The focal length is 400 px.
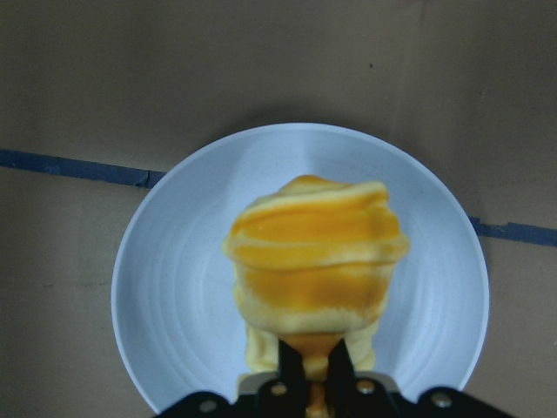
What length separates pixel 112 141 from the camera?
0.729 feet

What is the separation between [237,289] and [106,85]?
0.140 metres

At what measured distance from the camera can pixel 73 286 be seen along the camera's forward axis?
0.786 feet

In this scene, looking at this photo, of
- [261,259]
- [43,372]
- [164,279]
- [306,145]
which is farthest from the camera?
[43,372]

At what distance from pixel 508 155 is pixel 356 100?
3.51 inches

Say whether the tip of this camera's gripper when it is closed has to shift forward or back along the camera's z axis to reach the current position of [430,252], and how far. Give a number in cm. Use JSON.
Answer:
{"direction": "forward", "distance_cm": 6.2}

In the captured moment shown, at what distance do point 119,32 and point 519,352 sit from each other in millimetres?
294

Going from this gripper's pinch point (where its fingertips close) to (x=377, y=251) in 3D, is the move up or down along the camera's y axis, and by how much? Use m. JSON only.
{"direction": "up", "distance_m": 0.044}

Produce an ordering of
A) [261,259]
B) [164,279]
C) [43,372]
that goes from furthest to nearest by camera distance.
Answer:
[43,372]
[164,279]
[261,259]

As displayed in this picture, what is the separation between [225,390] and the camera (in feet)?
0.802

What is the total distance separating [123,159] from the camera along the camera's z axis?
0.735ft

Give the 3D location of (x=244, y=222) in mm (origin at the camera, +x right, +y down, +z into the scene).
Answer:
(-14, 6, 147)

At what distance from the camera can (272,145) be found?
0.670 ft

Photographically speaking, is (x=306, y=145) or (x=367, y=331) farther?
(x=306, y=145)

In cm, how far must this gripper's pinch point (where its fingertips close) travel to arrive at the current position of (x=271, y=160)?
10.0

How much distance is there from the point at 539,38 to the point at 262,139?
6.04 inches

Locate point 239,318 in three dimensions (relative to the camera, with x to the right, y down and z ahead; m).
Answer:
(-0.026, 0.066, 0.237)

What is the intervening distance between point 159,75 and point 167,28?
24 millimetres

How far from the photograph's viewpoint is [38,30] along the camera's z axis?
0.211 meters

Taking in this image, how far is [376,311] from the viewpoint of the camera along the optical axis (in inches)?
5.70

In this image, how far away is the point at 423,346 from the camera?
0.233 m

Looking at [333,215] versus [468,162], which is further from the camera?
[468,162]

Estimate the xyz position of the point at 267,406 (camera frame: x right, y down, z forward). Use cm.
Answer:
(-0.4, 5.3, 10.6)

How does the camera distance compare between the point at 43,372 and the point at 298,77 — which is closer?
the point at 298,77

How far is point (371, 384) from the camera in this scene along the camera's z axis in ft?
0.373

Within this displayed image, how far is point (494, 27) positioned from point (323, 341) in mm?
183

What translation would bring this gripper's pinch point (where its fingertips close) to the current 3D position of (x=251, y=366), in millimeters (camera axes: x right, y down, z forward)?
(-24, 4, 1)
